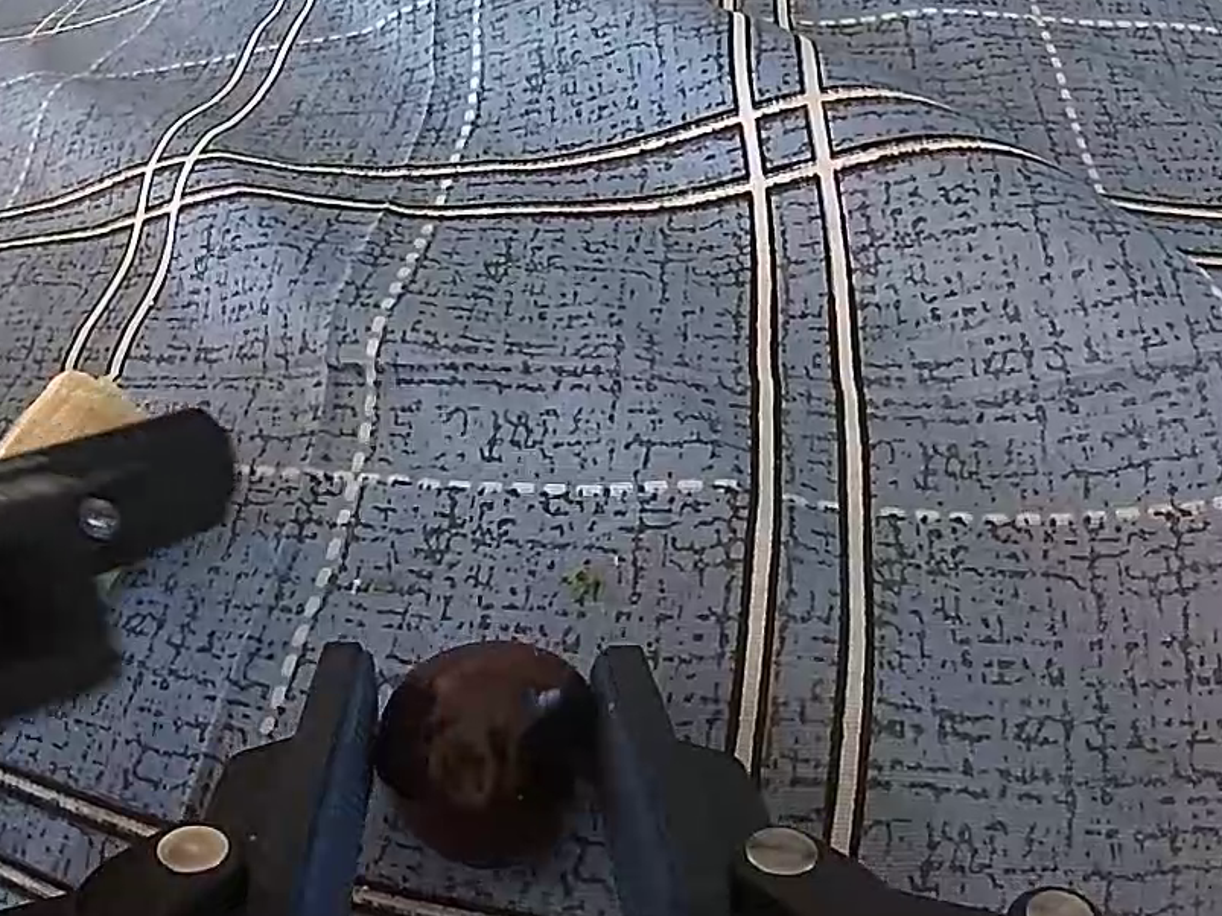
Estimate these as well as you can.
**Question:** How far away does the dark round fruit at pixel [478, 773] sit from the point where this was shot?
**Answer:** 10.8cm

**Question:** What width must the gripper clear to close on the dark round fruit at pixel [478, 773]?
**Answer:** 2.7cm

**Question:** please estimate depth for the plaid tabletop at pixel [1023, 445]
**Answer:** 13.2cm

